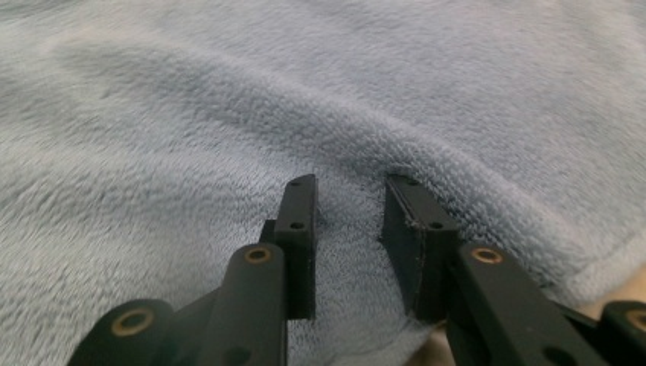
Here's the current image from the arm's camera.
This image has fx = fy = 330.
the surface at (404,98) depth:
14.9 centimetres
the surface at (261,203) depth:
11.6 centimetres
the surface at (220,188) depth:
12.2 centimetres
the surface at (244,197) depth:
11.9 centimetres
